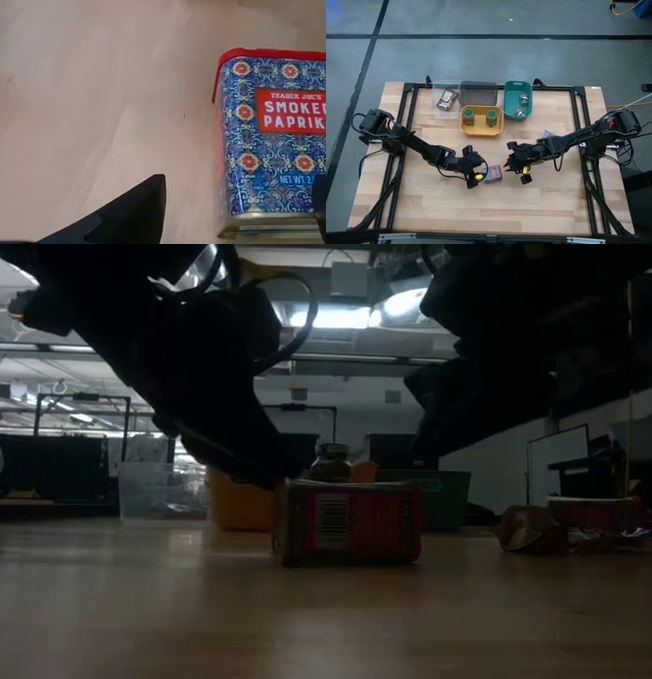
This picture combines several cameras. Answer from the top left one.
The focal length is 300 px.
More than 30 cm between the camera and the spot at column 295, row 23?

Nope.

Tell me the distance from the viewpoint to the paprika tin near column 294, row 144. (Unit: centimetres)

11.7 cm.

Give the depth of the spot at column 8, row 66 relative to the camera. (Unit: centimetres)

20.0 cm.

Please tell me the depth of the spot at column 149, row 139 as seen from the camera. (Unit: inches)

6.8 in.

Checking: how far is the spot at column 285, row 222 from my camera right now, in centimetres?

10.4 cm.

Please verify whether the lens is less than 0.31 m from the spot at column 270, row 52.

Yep.

